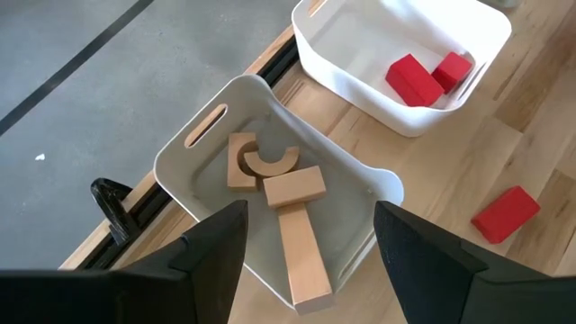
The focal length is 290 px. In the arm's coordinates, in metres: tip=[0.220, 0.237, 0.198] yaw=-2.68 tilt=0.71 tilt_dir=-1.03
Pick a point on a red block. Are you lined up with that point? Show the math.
Red block: pixel (515, 207)
Spot straight below the gripper: (315, 247)
Gap right in the picture ≈ 0.207 m
Gap up in the picture ≈ 0.042 m
Picture right, in the arm's axes = (cos(yaw), sin(yaw)) = (cos(-2.68), sin(-2.68)) = (-0.895, -0.445)
Picture up, in the arm's axes = (-sin(yaw), cos(yaw)) = (0.445, -0.895)
Move = gap right × picture right + gap up × picture up = 0.207 × (-0.895, -0.445) + 0.042 × (0.445, -0.895) = (-0.167, -0.130) m
New position = tip + move = (0.220, 0.237) + (-0.167, -0.130) = (0.053, 0.107) m
Distance to move = √((-0.167)² + (-0.130)²) = 0.212 m
Lined up (within 0.02 m)? 0.212 ≥ 0.02, so no
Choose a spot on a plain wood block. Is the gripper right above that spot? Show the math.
Plain wood block: pixel (297, 187)
Spot straight below the gripper: (315, 247)
Gap right in the picture ≈ -0.018 m
Gap up in the picture ≈ 0.063 m
Picture right, in the arm's axes = (cos(yaw), sin(yaw)) = (cos(-2.68), sin(-2.68)) = (-0.895, -0.445)
Picture up, in the arm's axes = (-sin(yaw), cos(yaw)) = (0.445, -0.895)
Move = gap right × picture right + gap up × picture up = -0.018 × (-0.895, -0.445) + 0.063 × (0.445, -0.895) = (0.044, -0.048) m
New position = tip + move = (0.220, 0.237) + (0.044, -0.048) = (0.264, 0.189) m
Distance to move = √(0.044² + (-0.048)²) = 0.065 m
Lined up (within 0.02 m)? 0.065 ≥ 0.02, so no
